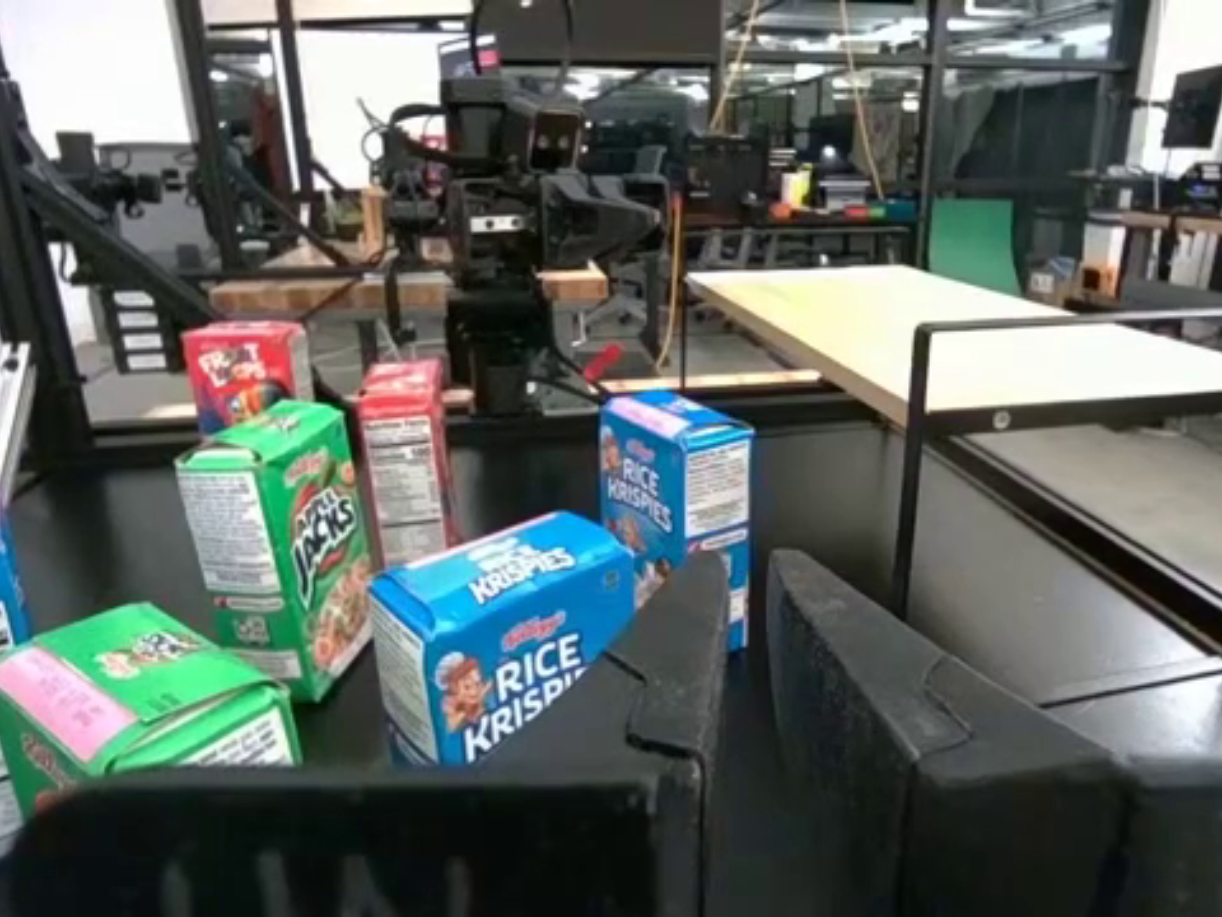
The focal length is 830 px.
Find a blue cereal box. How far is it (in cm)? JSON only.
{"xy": [502, 612], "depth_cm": 23.4}
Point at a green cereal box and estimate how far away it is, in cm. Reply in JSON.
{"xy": [266, 480], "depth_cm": 33.1}
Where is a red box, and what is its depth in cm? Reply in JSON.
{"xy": [400, 429], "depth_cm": 44.4}
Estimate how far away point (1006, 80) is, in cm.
405.0
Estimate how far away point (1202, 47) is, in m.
3.764
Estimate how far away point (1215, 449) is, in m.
2.634
